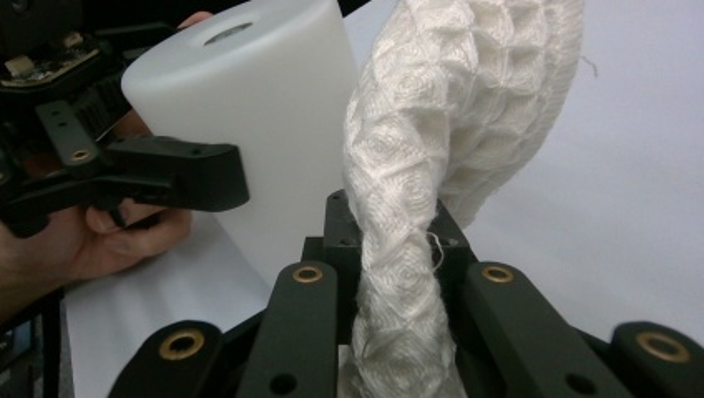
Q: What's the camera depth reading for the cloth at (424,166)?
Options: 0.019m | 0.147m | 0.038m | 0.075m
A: 0.075m
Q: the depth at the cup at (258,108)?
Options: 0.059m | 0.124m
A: 0.124m
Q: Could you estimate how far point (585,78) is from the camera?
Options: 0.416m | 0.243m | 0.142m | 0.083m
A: 0.243m
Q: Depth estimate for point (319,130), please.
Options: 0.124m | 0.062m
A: 0.124m
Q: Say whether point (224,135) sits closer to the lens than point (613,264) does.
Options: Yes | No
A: Yes
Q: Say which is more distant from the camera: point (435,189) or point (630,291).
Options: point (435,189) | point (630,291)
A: point (630,291)
